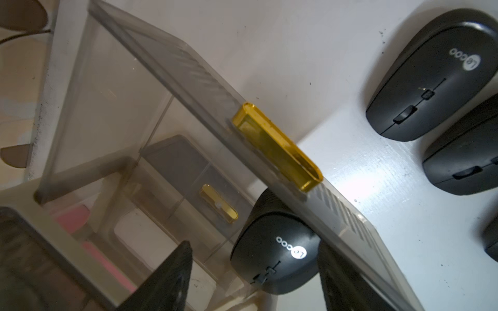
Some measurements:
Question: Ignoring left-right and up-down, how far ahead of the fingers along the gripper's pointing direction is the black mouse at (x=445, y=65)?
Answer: 80 mm

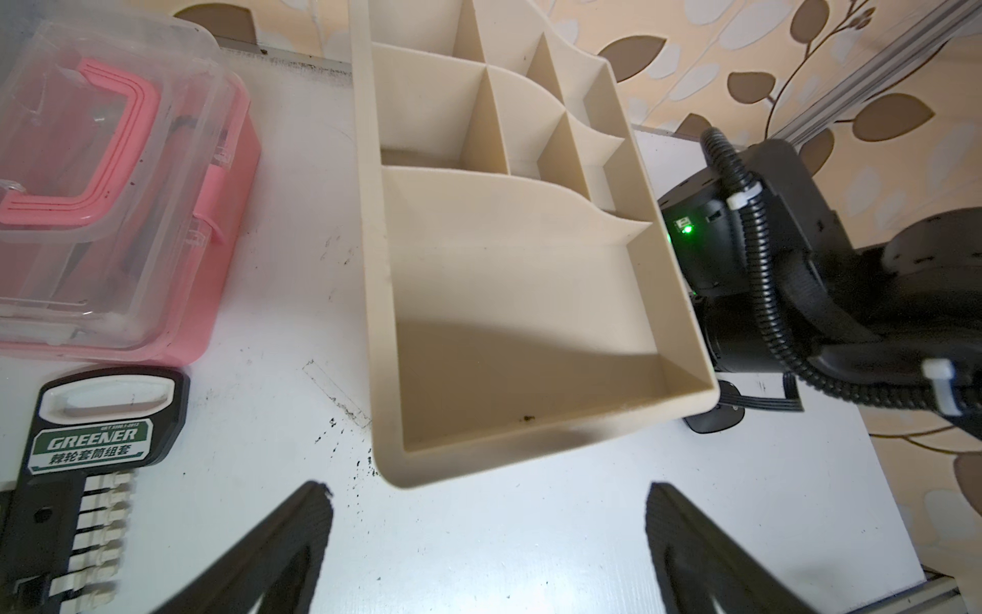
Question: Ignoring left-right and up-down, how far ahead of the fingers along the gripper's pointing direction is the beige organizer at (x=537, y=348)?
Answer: 83 mm

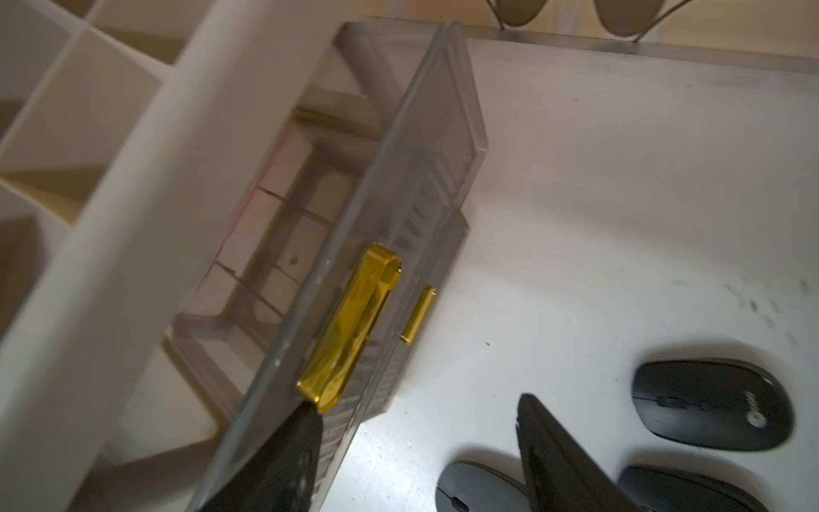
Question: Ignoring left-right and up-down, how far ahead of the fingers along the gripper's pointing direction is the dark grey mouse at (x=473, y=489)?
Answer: 71 mm

